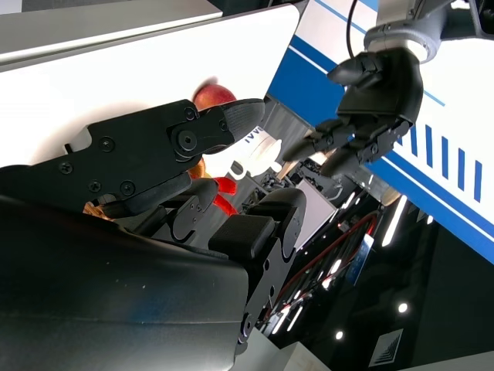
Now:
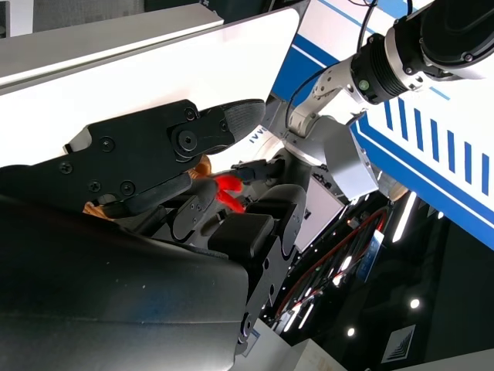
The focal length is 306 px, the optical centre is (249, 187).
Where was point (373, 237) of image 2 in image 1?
[363, 241]
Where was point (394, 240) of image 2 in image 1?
[383, 244]
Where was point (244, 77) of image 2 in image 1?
[242, 74]
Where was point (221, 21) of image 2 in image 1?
[220, 13]
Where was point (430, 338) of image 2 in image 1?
[417, 343]
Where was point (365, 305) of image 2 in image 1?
[354, 309]
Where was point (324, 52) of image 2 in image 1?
[322, 54]
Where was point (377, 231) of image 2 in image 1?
[367, 235]
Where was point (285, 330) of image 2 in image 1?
[273, 332]
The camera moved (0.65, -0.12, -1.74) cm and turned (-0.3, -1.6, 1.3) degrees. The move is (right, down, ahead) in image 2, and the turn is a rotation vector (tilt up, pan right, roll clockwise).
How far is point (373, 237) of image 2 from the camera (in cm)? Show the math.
Same point in image 1: (363, 241)
Lens distortion: small
With the camera's turn undone = (363, 241) rotated by (0.3, 1.6, -1.3) degrees = (374, 237)
Disparity in x = 374 - 373 = 1 px, too small to triangulate
Estimated depth ≈ 476.1 cm
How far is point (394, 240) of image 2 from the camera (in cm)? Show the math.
Same point in image 1: (383, 244)
Lens distortion: small
With the camera's turn undone = (383, 244) rotated by (0.3, 1.6, -1.3) degrees = (394, 240)
Disparity in x = 394 - 394 = 0 px, too small to triangulate
Estimated depth ≈ 468.4 cm
